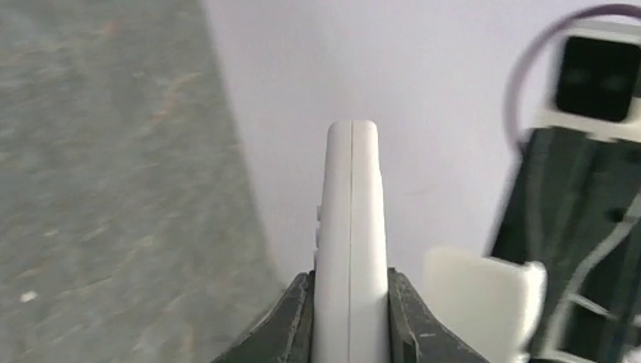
Camera distance of the remote at (351, 212)? [millimeters] Return JSON.

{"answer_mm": 138}

Say the depth of the surface at (100, 354). [millimeters] Return JSON.

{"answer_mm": 448}

What distance is the surface at (142, 115) from the camera at? [millimeters] Return JSON.

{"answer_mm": 595}

How far off is the surface at (571, 353) from whoever took this picture? [millimeters] Return JSON.

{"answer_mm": 218}

